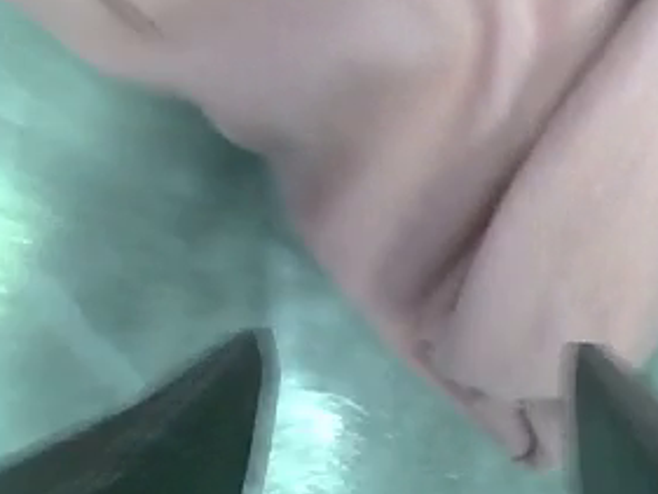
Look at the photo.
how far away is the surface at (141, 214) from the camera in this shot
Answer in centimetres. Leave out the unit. 23.9
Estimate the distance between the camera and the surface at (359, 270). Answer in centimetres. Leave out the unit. 24.9
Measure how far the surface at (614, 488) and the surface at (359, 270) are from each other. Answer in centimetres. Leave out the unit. 15.0
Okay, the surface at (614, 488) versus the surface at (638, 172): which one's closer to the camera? surface at (614, 488)
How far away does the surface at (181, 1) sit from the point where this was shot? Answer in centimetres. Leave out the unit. 23.1
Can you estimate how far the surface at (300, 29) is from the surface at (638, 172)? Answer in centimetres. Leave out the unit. 9.4
